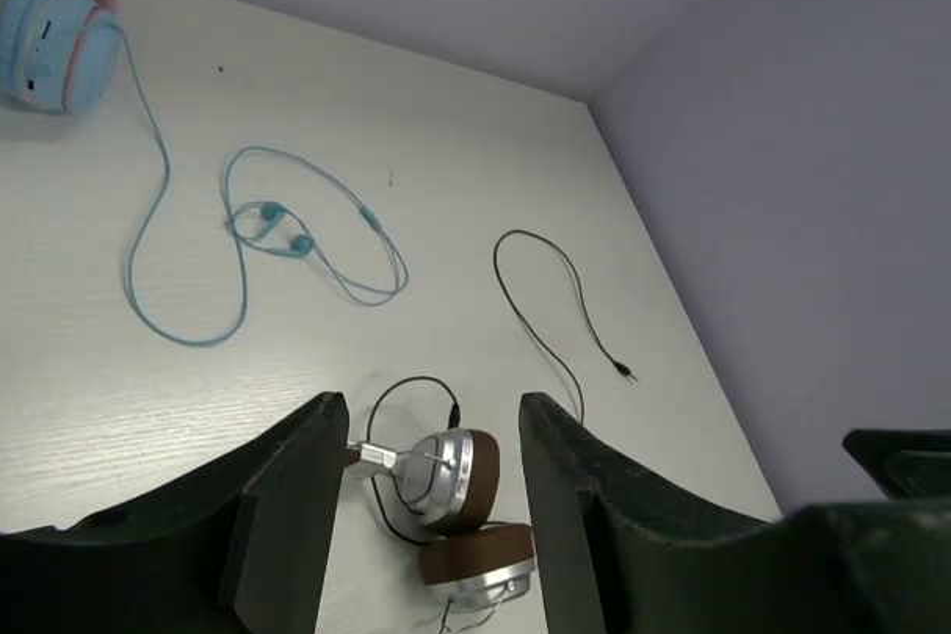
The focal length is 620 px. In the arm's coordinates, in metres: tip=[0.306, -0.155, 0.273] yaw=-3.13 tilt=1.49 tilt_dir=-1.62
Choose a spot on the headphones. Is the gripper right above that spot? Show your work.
Headphones: at (58, 25)
Where the gripper would land: (153, 586)
Offset right in the picture ≈ -0.144 m
Offset up in the picture ≈ 0.277 m
Picture right, in the arm's axes = (cos(yaw), sin(yaw)) = (cos(-3.13), sin(-3.13)) = (-1.000, -0.012)
Picture up, in the arm's axes = (-sin(yaw), cos(yaw)) = (0.012, -1.000)
Move = offset right * picture right + offset up * picture up = -0.144 * (-1.000, -0.012) + 0.277 * (0.012, -1.000) = (0.147, -0.275) m
Goal = tip + move = (0.306, -0.155) + (0.147, -0.275) = (0.453, -0.430) m
Length of the move = sqrt(0.147^2 + (-0.275)^2) = 0.312 m
Lined up (within 0.02 m)? 0.312 >= 0.02, so no
